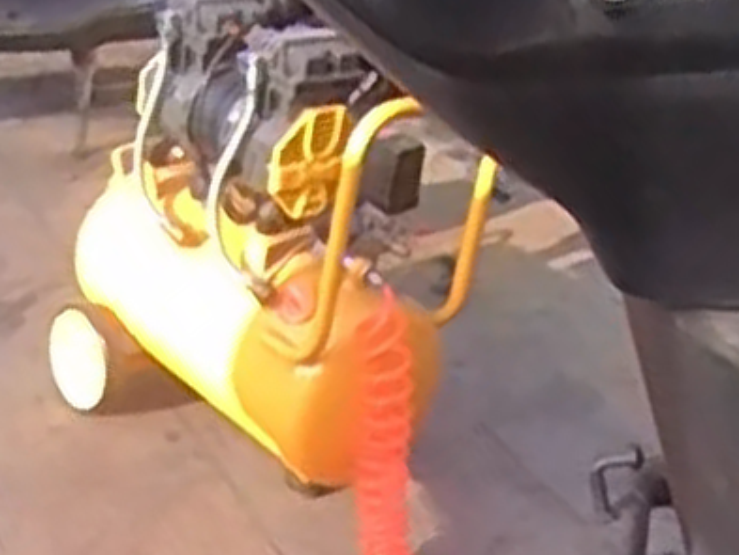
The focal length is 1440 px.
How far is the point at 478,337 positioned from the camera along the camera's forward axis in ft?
6.566

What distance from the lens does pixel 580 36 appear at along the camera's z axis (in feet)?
0.939

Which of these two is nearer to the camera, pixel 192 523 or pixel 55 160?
pixel 192 523

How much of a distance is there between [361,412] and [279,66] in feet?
1.290

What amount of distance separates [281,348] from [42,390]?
0.397 metres

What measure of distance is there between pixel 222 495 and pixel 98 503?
15.4 centimetres

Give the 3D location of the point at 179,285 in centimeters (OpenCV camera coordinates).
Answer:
(-23.5, 0.9, 176.2)

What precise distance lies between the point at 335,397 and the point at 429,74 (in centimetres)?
124.5

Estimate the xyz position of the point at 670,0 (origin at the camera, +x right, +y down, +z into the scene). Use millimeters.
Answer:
(56, -52, 271)

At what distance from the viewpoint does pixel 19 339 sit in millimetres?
1939

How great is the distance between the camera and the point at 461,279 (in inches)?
67.07

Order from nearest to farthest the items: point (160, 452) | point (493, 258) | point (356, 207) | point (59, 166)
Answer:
point (356, 207), point (160, 452), point (493, 258), point (59, 166)

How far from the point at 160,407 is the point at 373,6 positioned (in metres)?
1.557

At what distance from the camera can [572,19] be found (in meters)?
0.286

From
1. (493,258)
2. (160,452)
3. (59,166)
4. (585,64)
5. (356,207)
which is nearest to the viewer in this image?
(585,64)

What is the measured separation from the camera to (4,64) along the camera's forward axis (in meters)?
2.765

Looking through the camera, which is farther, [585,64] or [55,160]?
[55,160]

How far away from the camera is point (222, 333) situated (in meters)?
1.763

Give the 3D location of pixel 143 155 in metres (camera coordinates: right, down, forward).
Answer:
(-0.277, -0.150, 1.746)

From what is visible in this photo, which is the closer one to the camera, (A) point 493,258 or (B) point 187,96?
(B) point 187,96

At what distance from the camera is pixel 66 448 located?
171.3 centimetres

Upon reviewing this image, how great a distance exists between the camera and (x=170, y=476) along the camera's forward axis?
5.644ft

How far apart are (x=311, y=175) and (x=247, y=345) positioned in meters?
0.205
